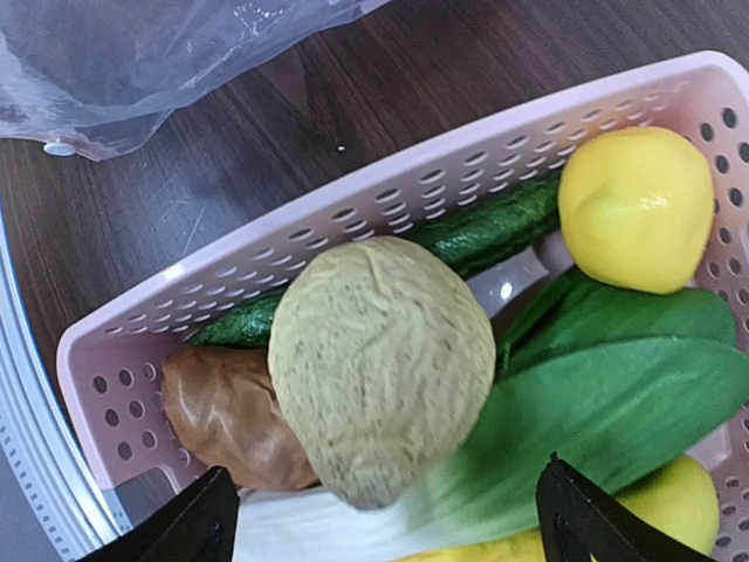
Question: Which way should a virtual pan shift the view, left or right, so that the basket at [695, 94] drifts toward the centre?
Answer: right

Question: Someone faces the lens and wants the green vegetable at [487, 233]. Starting from the yellow lemon at [636, 187], which way should they reach, their left or right?
Answer: right

Question: If a laser pointer's dot moved from the yellow lemon at [636, 187] to the green vegetable at [487, 233] on a screen displaying this picture, would it travel left or right?
Answer: left

Question: If the basket at [695, 94] were pushed sideways toward the image's nearest edge, would it go left or right?
Answer: right

